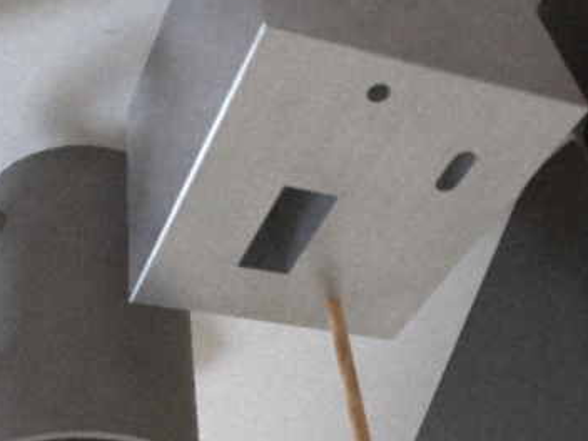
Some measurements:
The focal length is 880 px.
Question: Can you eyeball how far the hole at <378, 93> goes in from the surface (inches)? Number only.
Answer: 0.2

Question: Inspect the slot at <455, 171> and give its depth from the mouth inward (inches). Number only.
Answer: 0.3

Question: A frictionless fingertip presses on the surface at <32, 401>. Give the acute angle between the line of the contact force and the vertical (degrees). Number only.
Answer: 90

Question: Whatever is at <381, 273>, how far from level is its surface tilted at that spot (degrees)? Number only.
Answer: 0

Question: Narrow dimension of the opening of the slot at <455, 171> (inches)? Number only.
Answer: 0.2

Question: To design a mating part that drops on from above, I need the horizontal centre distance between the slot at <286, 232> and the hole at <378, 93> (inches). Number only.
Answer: 1.9

